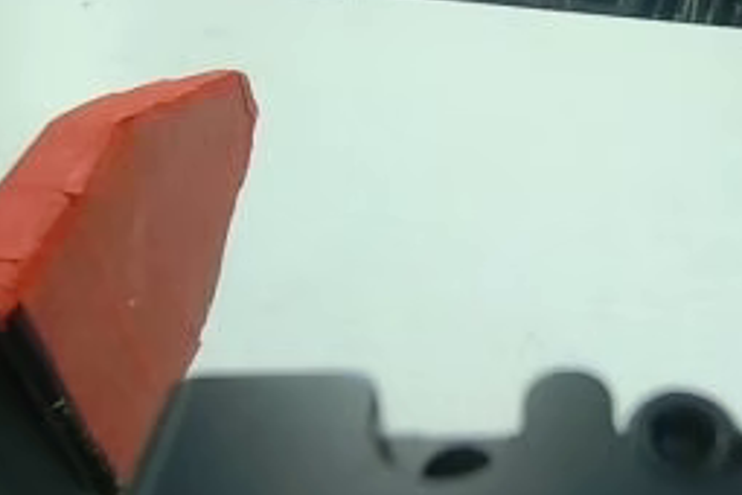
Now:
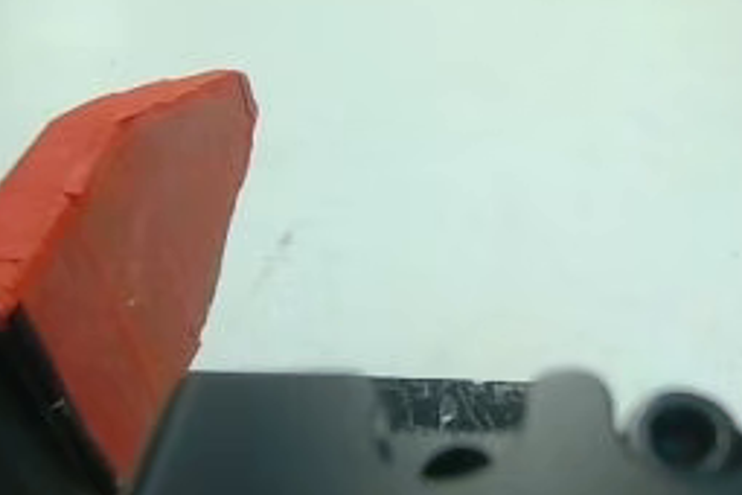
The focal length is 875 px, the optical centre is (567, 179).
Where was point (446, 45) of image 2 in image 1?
[446, 132]
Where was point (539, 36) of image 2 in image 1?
[538, 109]
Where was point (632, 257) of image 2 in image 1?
[659, 344]
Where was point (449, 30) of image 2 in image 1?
[448, 116]
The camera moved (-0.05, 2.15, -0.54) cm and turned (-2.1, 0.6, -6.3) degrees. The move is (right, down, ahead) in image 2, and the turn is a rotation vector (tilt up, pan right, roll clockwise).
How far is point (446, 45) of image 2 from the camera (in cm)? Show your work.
In image 1: (446, 132)
Lens distortion: small
Without the rotation = (446, 132) rotated by (2.1, -0.6, 6.3) degrees = (444, 86)
Shift in y = 86 - 45 = 41 px
Pixels from centre = 86 - 179 = -93 px
Depth = (focal length · move down - pixels from centre · move ahead) / shift = (875 · 2.15 - (-93) · (-0.54)) / 41 = (1881.25 - 50.22) / 41 = 1831.03 / 41 = 44.7 cm
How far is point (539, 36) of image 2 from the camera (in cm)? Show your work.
In image 1: (538, 109)
Lens distortion: small
Without the rotation = (538, 109) rotated by (2.1, -0.6, 6.3) degrees = (538, 73)
Shift in y = 73 - 36 = 37 px
Pixels from centre = 73 - 179 = -106 px
Depth = (focal length · move down - pixels from centre · move ahead) / shift = (875 · 2.15 - (-106) · (-0.54)) / 37 = (1881.25 - 57.24) / 37 = 1824.01 / 37 = 49.3 cm
